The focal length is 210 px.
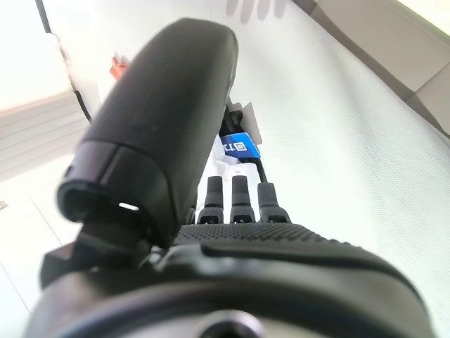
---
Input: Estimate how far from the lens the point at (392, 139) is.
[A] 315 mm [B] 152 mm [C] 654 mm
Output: A
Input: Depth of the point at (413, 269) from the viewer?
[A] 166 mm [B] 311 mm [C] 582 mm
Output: B
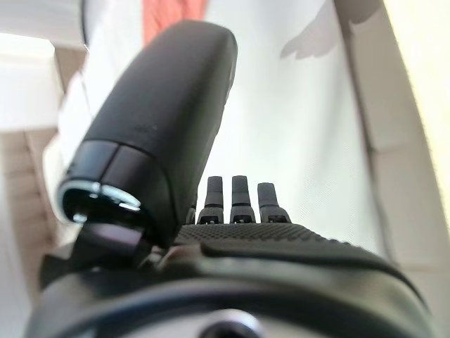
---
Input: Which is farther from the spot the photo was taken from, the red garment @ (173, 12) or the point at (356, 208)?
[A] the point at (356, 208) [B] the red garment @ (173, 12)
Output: B
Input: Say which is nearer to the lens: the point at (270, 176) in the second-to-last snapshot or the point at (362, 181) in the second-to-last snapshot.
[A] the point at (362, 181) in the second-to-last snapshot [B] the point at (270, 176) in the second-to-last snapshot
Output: A
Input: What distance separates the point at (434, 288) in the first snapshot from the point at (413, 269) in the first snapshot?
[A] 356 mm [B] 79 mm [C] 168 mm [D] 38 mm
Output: D
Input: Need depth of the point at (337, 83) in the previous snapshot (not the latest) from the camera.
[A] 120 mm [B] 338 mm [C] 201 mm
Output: B
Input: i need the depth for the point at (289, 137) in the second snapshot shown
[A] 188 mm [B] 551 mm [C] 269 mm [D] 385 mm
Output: D
